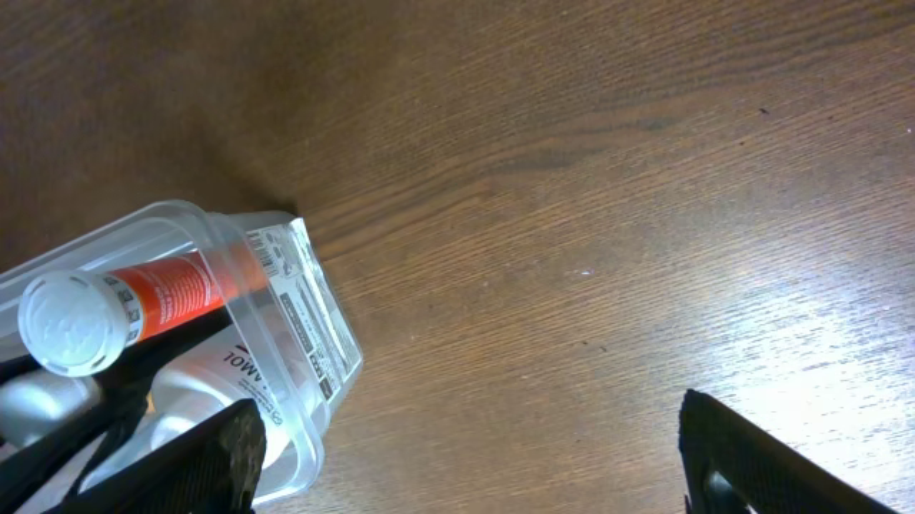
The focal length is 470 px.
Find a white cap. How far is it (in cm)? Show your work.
Pixel: (75, 326)
Edges: (73, 271), (73, 376)
Apparent span = 376 - 271 = 105 px
Physical span ~ 3.4 cm
Distance = focal length * physical span / apparent span = 470 * 3.4 / 105 = 15.2 cm
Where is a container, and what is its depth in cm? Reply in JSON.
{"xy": [169, 229], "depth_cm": 18.0}
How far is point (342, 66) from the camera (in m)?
0.257
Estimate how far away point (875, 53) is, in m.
0.220
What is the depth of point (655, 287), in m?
0.255
